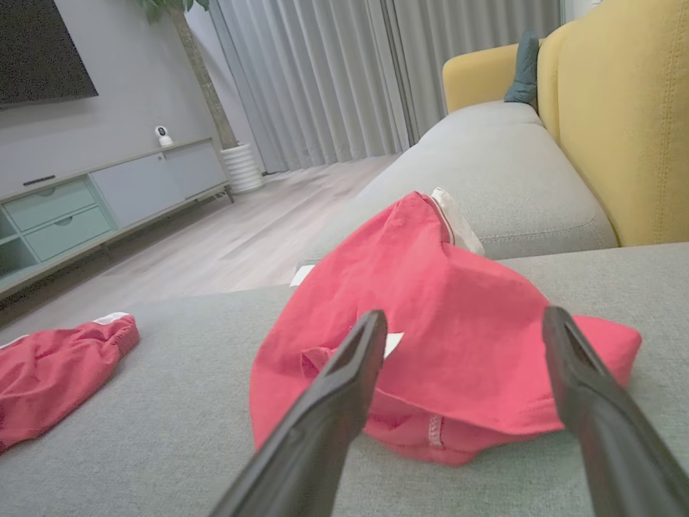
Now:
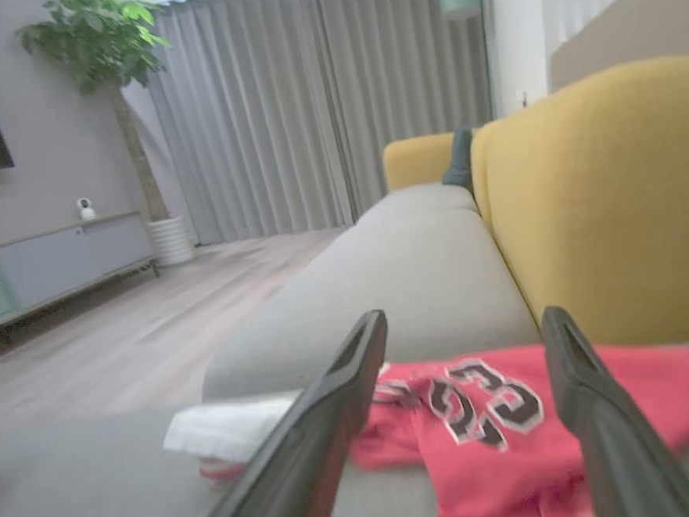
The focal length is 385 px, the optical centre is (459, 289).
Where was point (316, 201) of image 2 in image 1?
[373, 127]
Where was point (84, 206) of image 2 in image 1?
[161, 133]
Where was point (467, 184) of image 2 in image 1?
[531, 100]
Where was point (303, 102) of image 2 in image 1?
[359, 19]
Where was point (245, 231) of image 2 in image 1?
[307, 159]
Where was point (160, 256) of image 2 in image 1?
[233, 183]
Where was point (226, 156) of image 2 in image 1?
[286, 81]
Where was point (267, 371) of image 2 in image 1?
hidden
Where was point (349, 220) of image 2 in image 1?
[407, 145]
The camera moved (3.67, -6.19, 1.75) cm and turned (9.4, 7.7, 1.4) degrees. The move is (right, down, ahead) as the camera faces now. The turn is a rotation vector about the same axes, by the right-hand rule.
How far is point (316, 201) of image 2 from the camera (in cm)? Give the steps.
Same point in image 1: (373, 127)
Lens distortion: small
With the camera's turn undone = (373, 127) rotated by (-9.4, -7.7, -1.4) degrees = (320, 195)
Disparity in y = 195 - 201 = -6 px, too small to triangulate
Estimated depth ≈ 370.4 cm
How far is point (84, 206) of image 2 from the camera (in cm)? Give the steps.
Same point in image 1: (161, 133)
Lens distortion: too large to triangulate
Estimated depth ≈ 253.4 cm
